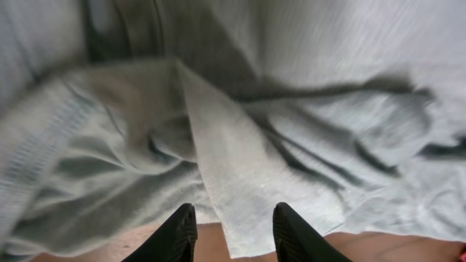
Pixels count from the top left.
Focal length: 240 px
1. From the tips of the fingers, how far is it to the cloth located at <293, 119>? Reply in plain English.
The cloth located at <293, 119> is located 69 millimeters from the end effector's fingertips.
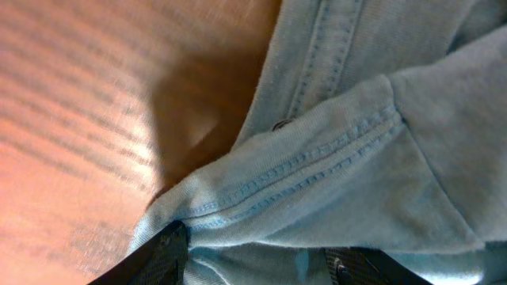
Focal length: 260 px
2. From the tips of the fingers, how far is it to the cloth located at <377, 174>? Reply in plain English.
The cloth is located 48 millimeters from the end effector's fingertips.
